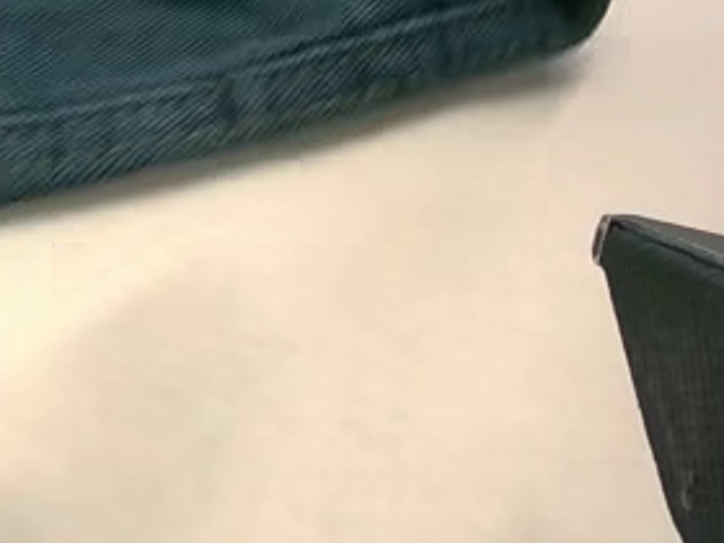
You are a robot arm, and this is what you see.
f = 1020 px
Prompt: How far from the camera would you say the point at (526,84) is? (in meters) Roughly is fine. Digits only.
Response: 0.19

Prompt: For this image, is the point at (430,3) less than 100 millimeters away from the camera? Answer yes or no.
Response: No

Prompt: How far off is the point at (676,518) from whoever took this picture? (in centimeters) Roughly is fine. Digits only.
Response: 10

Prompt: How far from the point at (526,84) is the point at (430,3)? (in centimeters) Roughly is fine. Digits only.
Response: 3

